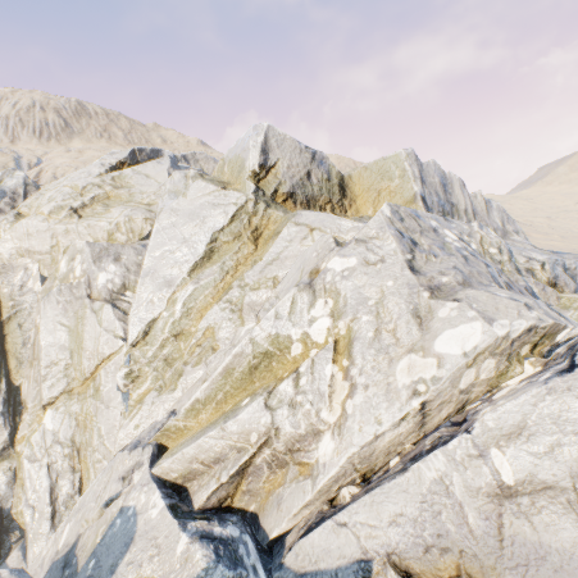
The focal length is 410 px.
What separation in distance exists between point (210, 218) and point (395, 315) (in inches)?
428

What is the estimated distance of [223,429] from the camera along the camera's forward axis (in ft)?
25.6

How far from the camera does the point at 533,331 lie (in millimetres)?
7378

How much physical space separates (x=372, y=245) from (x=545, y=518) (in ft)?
19.2

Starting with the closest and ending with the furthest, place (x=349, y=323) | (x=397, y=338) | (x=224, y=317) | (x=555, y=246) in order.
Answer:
(x=397, y=338) → (x=349, y=323) → (x=224, y=317) → (x=555, y=246)

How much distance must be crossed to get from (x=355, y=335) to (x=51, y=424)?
14627mm

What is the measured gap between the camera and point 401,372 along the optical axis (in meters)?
6.88

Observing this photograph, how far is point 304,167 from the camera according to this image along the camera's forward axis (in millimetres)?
18753

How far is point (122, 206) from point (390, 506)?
830 inches

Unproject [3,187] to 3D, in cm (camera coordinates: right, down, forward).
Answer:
(-1866, -658, 2590)

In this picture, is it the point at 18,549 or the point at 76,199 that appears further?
the point at 76,199

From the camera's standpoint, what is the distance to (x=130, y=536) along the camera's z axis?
709 centimetres

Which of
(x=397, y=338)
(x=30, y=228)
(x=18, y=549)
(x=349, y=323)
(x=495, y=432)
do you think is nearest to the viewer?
(x=495, y=432)

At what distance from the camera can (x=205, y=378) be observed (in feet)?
40.8

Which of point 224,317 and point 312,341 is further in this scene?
point 224,317

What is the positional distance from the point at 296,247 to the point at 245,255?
2.55m

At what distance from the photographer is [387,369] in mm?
7007

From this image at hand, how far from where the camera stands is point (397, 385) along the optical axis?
265 inches

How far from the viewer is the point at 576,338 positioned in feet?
24.4

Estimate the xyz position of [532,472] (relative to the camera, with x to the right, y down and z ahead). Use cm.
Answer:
(300, 229, 519)

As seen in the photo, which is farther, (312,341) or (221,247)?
(221,247)

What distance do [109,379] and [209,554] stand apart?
11.1m

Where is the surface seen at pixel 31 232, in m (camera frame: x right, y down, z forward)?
(-14.35, -3.13, 21.97)
